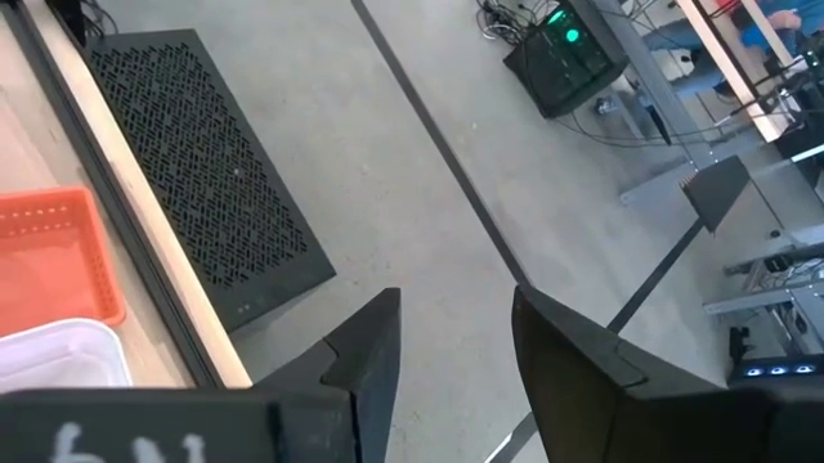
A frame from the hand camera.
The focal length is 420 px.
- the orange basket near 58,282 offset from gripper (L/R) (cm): left: 30.4
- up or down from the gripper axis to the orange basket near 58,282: down
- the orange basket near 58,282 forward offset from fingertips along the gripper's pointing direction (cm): 20.4
